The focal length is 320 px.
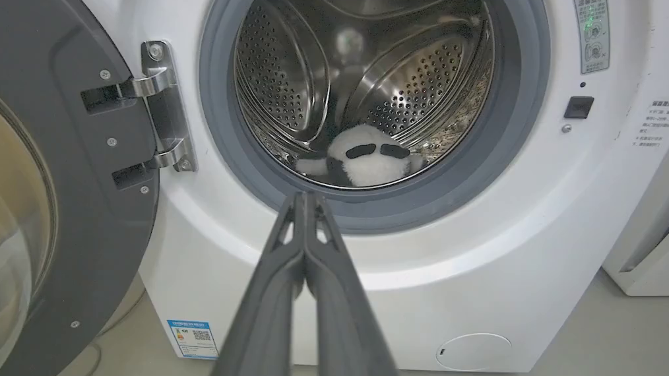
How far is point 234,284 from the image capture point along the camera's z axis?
17.46 inches

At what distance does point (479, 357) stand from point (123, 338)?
0.66 metres

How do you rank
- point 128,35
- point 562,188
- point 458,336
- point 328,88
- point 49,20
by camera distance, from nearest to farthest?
point 49,20
point 128,35
point 562,188
point 458,336
point 328,88

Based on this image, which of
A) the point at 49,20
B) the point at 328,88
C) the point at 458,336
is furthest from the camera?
the point at 328,88

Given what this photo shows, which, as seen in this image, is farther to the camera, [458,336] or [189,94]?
[458,336]

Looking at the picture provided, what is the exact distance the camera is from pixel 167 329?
0.51 meters

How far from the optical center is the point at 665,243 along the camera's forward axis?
63.8 cm

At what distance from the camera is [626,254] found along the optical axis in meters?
0.71

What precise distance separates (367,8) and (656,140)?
483 millimetres

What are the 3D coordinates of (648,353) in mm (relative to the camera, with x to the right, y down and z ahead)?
(588, 311, 615)

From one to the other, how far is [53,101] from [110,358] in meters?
0.57

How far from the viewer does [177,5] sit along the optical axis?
278 millimetres

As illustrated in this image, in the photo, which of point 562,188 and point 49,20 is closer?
point 49,20

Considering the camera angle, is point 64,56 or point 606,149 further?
point 606,149

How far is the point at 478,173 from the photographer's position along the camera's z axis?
1.218 feet

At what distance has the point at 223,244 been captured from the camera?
1.344 ft

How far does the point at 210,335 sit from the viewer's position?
515 millimetres

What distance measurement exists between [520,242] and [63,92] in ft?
1.58

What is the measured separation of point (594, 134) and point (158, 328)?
0.77 meters

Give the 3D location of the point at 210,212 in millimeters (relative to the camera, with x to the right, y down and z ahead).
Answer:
(-158, 31, 400)

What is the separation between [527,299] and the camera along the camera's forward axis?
0.45 m

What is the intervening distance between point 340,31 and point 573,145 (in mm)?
459

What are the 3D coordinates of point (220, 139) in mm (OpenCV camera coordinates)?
(-127, -53, 347)
